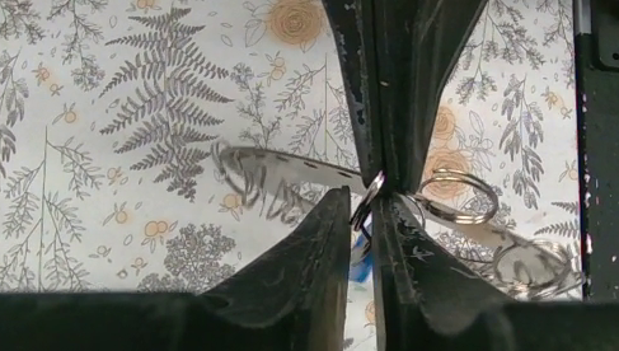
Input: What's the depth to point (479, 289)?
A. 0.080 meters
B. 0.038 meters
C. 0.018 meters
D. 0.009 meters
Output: A
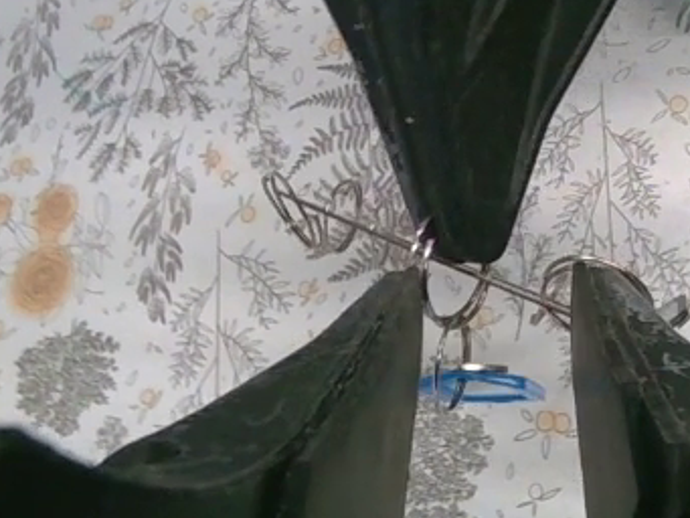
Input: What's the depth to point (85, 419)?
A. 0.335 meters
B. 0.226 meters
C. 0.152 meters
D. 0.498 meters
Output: D
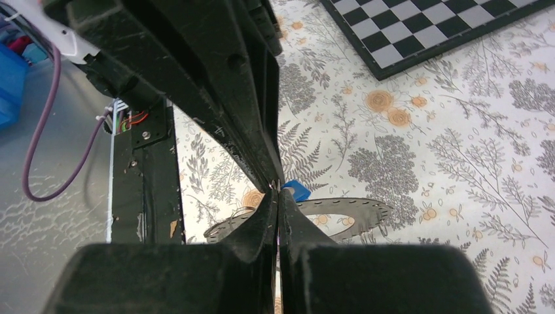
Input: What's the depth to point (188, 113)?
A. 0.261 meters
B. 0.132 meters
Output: B
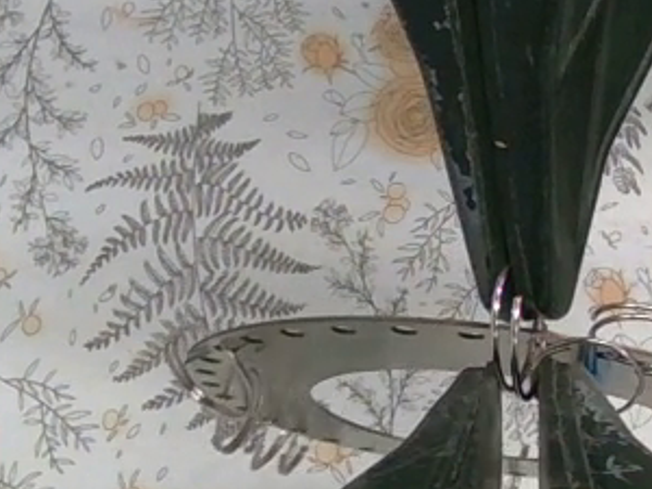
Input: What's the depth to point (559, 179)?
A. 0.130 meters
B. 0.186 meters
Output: A
